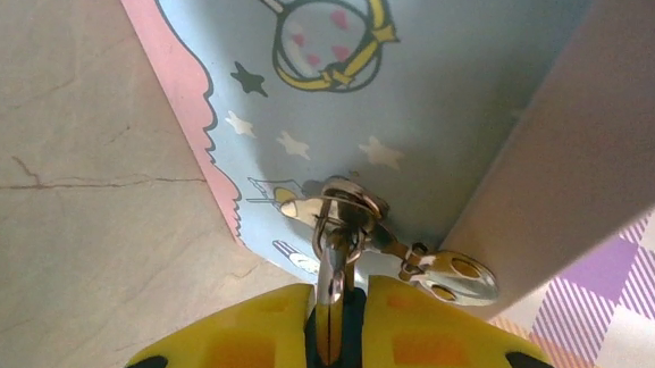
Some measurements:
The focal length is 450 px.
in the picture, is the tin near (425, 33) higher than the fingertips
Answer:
Yes
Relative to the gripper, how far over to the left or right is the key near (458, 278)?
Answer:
Right: 2.2 cm
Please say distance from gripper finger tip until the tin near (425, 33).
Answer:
6.5 cm
